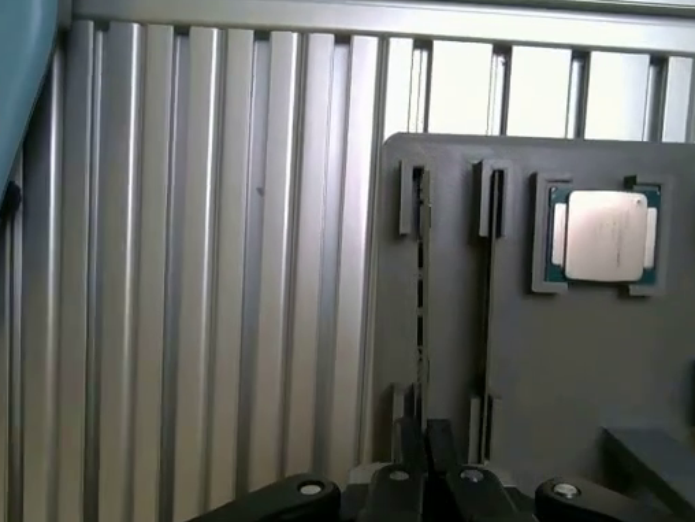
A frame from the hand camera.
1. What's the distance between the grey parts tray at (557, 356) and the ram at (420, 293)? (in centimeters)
Straight line: 8 centimeters.
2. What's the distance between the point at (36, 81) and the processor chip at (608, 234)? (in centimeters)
Straight line: 27 centimeters.
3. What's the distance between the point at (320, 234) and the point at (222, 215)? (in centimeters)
Straight line: 5 centimeters.
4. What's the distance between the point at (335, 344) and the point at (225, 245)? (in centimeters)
Straight line: 7 centimeters.
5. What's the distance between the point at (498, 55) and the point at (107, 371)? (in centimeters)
Straight line: 26 centimeters.
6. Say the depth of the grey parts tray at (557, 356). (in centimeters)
About 26 centimeters.
